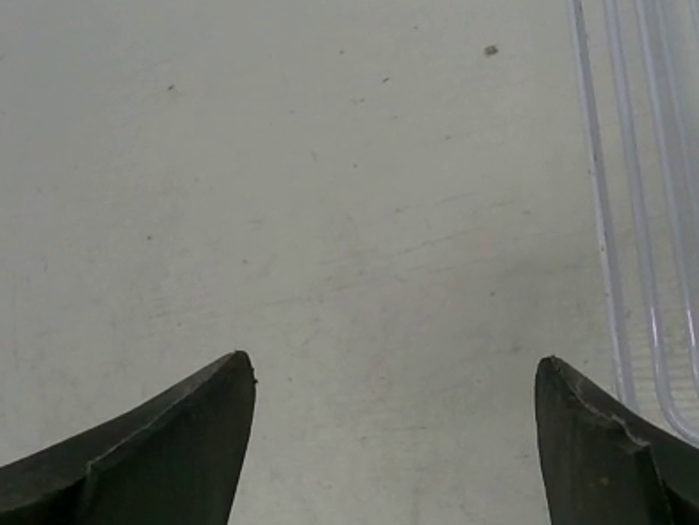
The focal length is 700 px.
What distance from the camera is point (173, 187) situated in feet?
1.363

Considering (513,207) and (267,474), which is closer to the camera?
(513,207)

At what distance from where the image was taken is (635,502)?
0.257ft

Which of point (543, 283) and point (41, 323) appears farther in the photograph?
point (41, 323)

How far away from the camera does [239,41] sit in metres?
0.414

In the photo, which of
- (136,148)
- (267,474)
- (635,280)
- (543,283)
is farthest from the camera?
(136,148)

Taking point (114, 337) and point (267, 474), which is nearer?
point (267, 474)

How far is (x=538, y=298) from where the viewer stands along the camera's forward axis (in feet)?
0.918

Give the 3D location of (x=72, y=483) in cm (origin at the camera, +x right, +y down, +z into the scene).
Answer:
(-3.2, 2.5, 8.2)

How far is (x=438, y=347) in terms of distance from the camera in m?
0.300

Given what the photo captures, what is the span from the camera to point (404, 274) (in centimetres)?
31.7

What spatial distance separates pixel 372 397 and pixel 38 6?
1.352ft

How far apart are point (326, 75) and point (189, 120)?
0.096m

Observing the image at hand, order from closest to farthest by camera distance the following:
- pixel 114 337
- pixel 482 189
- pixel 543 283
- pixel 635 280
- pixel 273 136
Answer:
pixel 635 280
pixel 543 283
pixel 482 189
pixel 273 136
pixel 114 337

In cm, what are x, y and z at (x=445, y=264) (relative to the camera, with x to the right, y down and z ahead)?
(4.3, 0.1, 30.7)

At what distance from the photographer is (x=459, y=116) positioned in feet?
1.052

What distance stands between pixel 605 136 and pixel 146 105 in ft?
0.937

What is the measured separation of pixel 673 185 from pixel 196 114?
0.272 m

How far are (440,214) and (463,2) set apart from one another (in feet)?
0.345

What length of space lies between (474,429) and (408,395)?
3.4cm

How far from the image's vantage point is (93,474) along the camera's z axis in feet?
0.281

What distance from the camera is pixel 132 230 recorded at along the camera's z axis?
1.399ft

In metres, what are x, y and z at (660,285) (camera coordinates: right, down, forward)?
(0.118, 0.009, 0.254)
